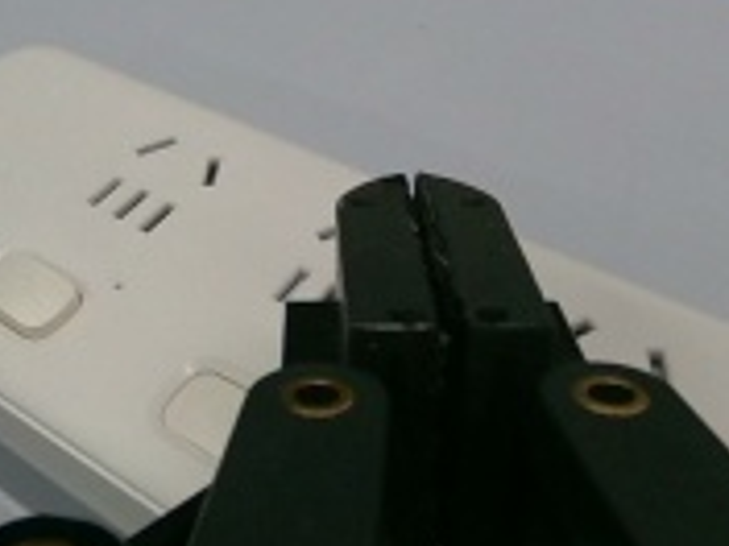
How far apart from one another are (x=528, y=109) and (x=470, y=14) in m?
0.04

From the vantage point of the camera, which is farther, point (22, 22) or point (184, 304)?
point (22, 22)

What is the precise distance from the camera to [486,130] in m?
0.21

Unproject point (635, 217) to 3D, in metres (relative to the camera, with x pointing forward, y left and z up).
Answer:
(0.192, -0.057, 0.012)

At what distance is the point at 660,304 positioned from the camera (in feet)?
0.46

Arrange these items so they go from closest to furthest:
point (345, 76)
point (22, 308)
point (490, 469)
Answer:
point (490, 469)
point (22, 308)
point (345, 76)

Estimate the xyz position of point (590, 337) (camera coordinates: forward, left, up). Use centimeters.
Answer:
(13.5, -3.3, -0.9)

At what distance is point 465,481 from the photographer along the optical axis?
0.227 ft

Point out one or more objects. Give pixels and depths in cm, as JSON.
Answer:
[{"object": "strip", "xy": [80, 241], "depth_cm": 15.1}, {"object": "square switch", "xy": [26, 295], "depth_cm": 14.1}]

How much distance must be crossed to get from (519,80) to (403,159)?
4.2cm

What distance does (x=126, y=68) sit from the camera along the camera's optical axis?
0.23 meters

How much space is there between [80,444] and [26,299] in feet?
0.09

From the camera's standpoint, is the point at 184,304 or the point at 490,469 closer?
the point at 490,469

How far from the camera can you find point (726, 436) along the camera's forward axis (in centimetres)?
12.4

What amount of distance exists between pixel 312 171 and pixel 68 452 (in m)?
0.06

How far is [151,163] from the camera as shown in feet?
0.54

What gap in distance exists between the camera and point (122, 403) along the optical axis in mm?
130

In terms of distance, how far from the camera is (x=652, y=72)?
0.739 feet
